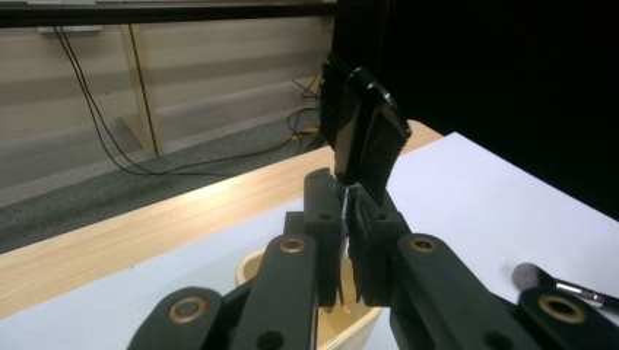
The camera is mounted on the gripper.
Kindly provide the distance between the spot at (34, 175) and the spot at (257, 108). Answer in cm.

109.0

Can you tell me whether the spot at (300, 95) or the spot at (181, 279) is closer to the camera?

spot at (181, 279)

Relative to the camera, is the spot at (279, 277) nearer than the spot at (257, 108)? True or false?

true

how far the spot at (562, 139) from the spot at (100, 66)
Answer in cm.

152.9

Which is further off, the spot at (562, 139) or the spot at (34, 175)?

spot at (34, 175)

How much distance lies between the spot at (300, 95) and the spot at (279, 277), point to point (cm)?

207.7

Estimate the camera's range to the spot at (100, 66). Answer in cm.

111.3

